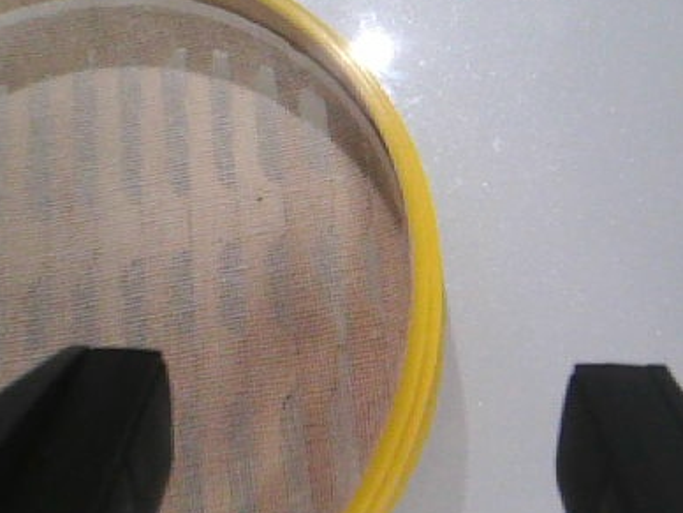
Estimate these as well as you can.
<question>the depth at the surface at (99, 311) in centimetres?</question>
<answer>about 28.4 cm</answer>
<question>Let me know the depth of the surface at (6, 138). Measure in centimetres.</question>
<answer>about 30.2 cm</answer>
<question>Which is the far one, the surface at (206, 212) or the surface at (57, 383)?</question>
<answer>the surface at (206, 212)</answer>
<question>Quick one: depth of the surface at (58, 52) in centimetres?</question>
<answer>about 30.3 cm</answer>
<question>distance from camera to the surface at (113, 505) in centimetres?</question>
<answer>about 9.0 cm</answer>
<question>In this picture, how far from the camera is the surface at (331, 423) in centimetres?</question>
<answer>about 26.9 cm</answer>
<question>How far apart, point to point, are the surface at (113, 505) and the surface at (57, 383) in centimetres?</question>
<answer>about 1.9 cm</answer>
